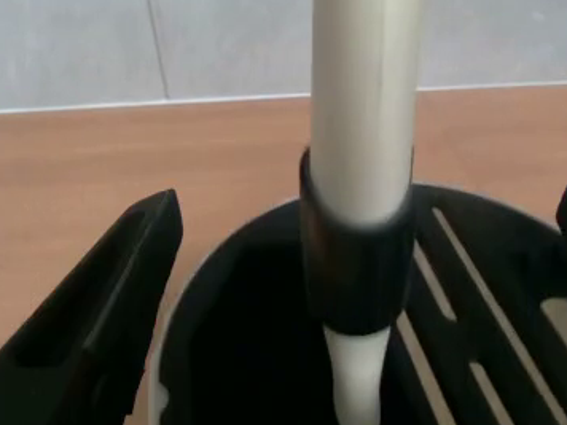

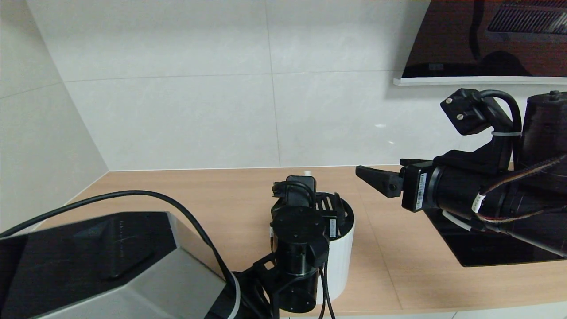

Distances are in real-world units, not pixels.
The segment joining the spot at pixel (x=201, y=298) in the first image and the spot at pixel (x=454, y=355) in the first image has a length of 73 millimetres.
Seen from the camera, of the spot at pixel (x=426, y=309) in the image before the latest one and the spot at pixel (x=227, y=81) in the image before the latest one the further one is the spot at pixel (x=227, y=81) in the image before the latest one.
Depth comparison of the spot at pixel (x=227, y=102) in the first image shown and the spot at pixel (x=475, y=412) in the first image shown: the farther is the spot at pixel (x=227, y=102) in the first image shown.
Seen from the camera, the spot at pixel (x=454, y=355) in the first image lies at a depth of 138 millimetres.
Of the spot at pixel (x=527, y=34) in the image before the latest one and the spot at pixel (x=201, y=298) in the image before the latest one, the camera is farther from the spot at pixel (x=527, y=34) in the image before the latest one.
